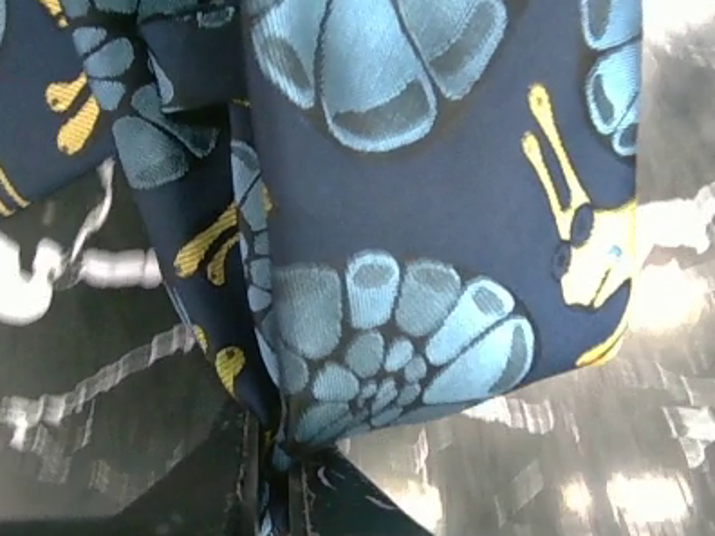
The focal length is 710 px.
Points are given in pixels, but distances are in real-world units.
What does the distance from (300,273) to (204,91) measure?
0.116ft

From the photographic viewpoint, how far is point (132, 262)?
14.9 cm

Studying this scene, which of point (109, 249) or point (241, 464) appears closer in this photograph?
point (241, 464)

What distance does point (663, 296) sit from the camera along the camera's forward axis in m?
0.16

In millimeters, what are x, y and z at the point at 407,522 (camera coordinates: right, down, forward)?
(6, 30, 83)

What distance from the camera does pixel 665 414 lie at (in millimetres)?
167

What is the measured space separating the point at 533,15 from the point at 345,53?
0.85 inches

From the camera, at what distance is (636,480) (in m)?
0.17

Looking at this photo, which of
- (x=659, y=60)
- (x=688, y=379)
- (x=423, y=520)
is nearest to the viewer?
(x=423, y=520)

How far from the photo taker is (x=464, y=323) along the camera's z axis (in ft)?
0.31

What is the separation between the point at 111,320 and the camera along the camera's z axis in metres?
0.15

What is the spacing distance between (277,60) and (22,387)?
0.369ft

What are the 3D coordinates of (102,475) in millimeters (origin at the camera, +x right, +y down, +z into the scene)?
(-62, 50, 163)

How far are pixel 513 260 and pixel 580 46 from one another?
26 mm

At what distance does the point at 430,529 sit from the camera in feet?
0.26

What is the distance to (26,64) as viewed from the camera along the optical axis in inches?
4.83

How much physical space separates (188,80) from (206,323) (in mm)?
40

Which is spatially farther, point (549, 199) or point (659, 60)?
point (659, 60)

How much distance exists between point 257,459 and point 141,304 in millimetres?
54

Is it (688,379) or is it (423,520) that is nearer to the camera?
(423,520)

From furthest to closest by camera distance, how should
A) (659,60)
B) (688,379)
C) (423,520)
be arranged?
1. (688,379)
2. (659,60)
3. (423,520)

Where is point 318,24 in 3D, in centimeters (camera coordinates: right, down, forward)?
(-0.5, -2.7, 8.1)

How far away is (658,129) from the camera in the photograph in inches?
5.85
